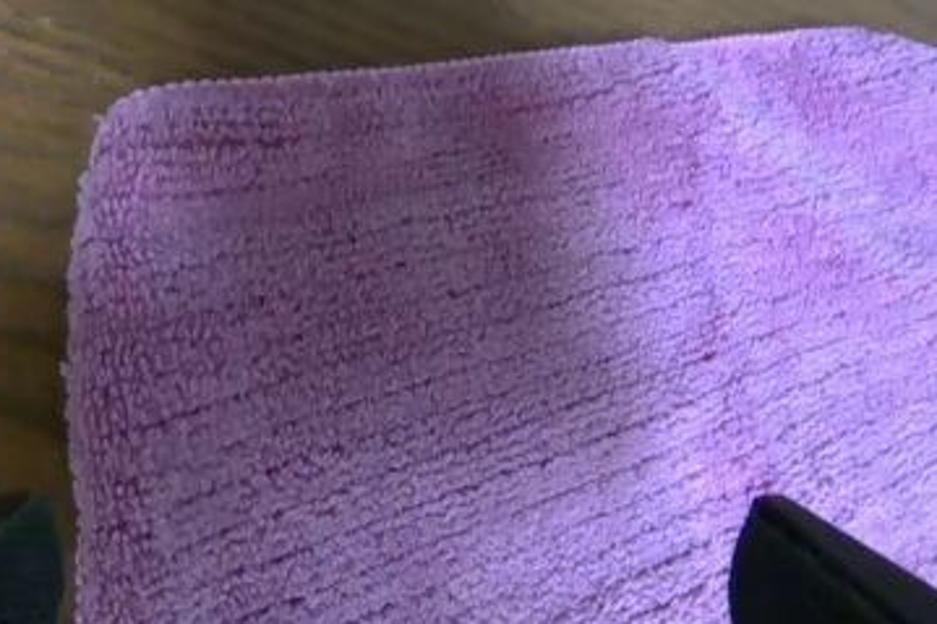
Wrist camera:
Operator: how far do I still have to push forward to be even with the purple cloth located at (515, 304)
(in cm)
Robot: 8.3cm
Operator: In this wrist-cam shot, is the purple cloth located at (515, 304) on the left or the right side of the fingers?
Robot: Right
